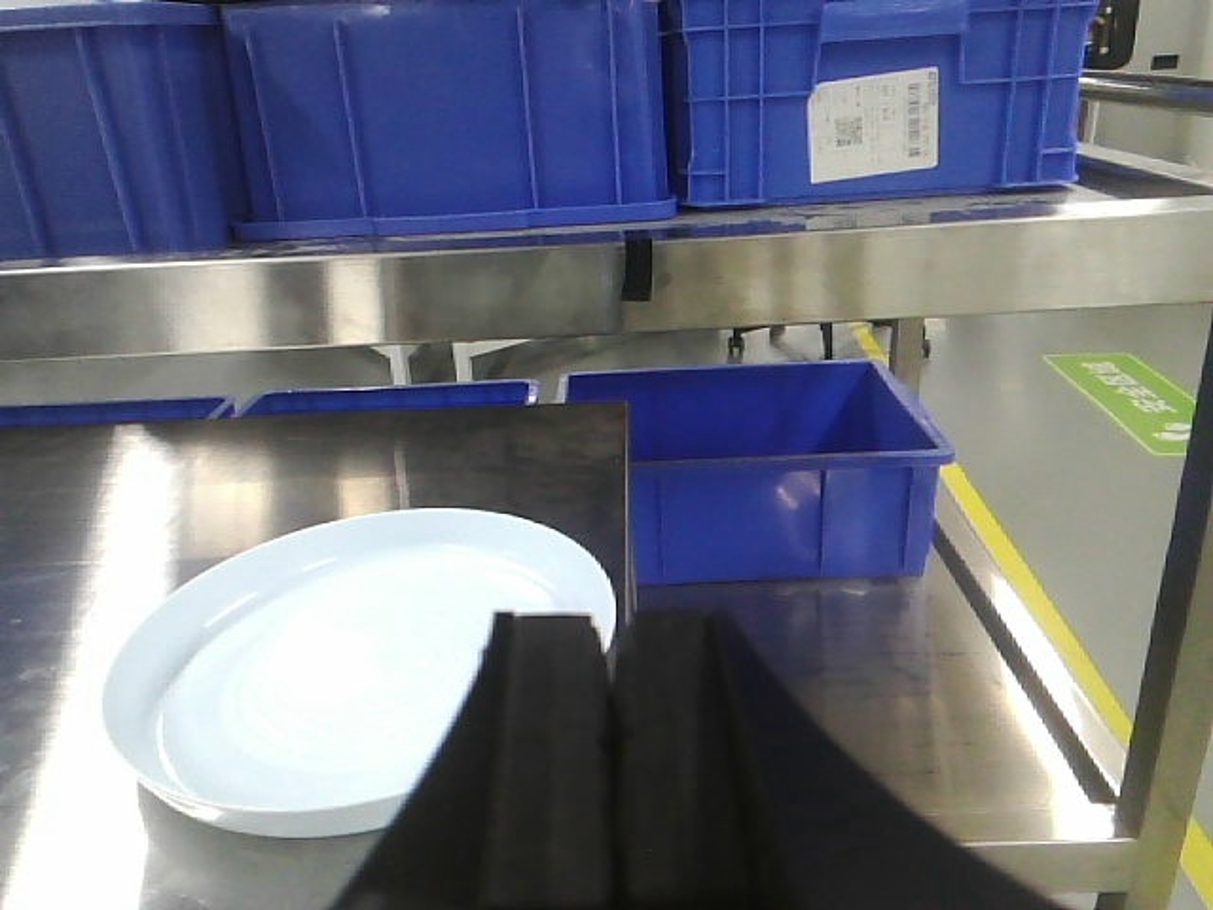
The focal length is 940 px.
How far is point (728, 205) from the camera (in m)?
0.764
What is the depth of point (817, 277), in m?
0.592
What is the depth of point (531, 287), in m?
0.598
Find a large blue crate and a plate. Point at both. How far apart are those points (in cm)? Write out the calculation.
Large blue crate: pixel (419, 114), depth ~ 74.1 cm
Plate: pixel (285, 700), depth ~ 34.5 cm
Difference in the image plane ~ 34.4 cm
Depth difference = 74.1 - 34.5 = 39.6 cm
Straight-line distance = sqrt(difference in the image plane**2 + depth difference**2) = sqrt(34.4**2 + 39.6**2) = 52.5 cm
